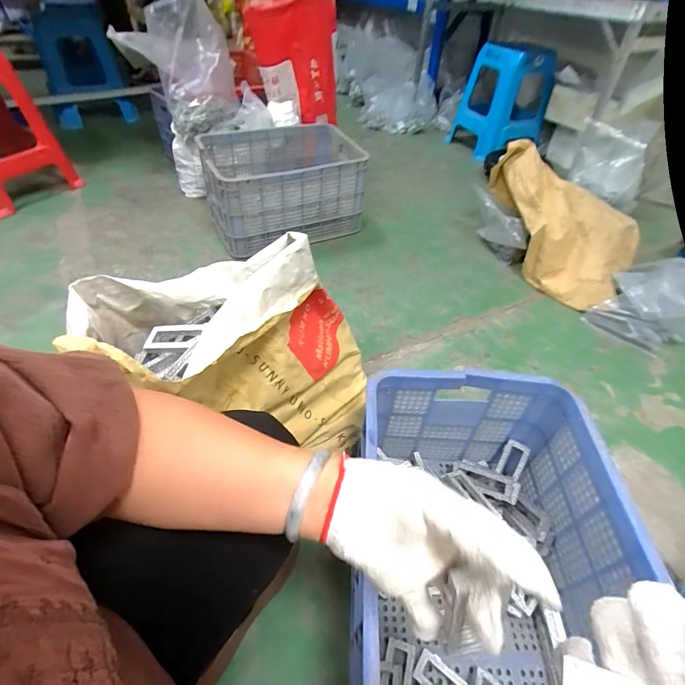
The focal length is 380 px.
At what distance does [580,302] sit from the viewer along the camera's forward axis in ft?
3.937

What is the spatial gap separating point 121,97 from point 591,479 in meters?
2.422

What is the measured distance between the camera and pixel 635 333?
1118 mm

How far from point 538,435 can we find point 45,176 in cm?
195.8

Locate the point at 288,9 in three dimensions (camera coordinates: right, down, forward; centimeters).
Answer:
(-19.1, -118.8, 135.2)

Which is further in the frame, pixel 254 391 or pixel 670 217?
pixel 670 217

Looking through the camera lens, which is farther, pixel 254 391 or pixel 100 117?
pixel 100 117

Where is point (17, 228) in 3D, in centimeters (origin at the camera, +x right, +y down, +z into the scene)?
(-117.4, -41.3, 136.9)

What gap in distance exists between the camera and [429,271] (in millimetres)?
1333

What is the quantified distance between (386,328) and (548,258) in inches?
23.11

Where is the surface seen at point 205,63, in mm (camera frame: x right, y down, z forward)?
(-495, -1012, 1373)

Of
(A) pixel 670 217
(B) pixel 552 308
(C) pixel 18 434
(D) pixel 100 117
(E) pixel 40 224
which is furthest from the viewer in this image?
(D) pixel 100 117

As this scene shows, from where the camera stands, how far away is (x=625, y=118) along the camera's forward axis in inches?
67.77

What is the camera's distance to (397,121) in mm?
2506

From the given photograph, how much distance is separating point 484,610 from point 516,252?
1353mm

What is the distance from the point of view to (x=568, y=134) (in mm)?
2013

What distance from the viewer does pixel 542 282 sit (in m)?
1.237

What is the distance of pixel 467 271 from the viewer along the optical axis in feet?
4.464

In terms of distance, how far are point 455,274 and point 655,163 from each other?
1259 mm

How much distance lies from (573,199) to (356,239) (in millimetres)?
754

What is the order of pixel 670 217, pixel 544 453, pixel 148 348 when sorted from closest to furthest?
pixel 148 348
pixel 544 453
pixel 670 217

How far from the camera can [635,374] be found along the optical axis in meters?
1.018

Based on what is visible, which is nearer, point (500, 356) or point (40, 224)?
point (500, 356)
